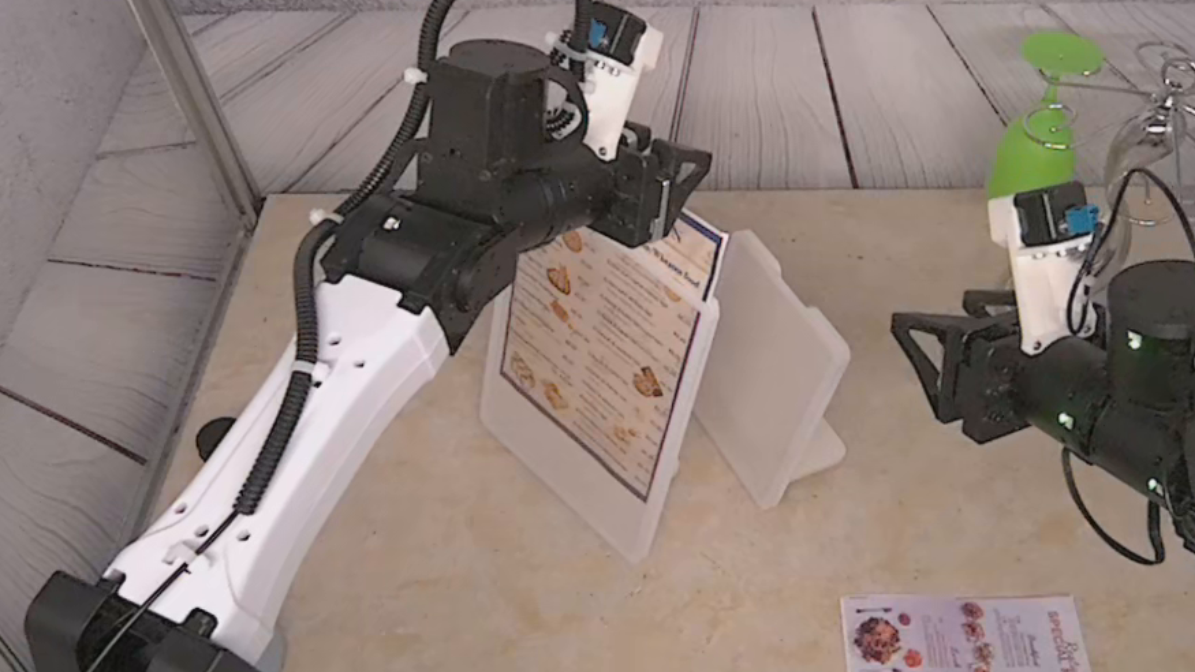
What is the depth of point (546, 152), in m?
0.64
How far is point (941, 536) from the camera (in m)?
0.95
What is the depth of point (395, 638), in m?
0.90
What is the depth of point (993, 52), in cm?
112.4
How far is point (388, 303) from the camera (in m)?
0.52
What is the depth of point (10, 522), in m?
0.84
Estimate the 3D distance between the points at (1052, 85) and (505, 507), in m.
0.66
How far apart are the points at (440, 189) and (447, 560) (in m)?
0.49
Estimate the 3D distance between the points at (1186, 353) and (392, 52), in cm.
89.0
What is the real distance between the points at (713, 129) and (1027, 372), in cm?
67.3
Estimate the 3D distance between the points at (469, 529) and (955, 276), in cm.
59.6
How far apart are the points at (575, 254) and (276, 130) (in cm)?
54.1
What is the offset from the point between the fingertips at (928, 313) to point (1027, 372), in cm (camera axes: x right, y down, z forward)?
3.2, 2.9, -10.0
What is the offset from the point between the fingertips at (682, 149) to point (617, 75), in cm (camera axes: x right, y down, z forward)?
-4.1, -3.5, -9.7
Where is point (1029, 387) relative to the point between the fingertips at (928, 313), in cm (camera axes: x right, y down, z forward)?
3.2, 3.7, -10.0
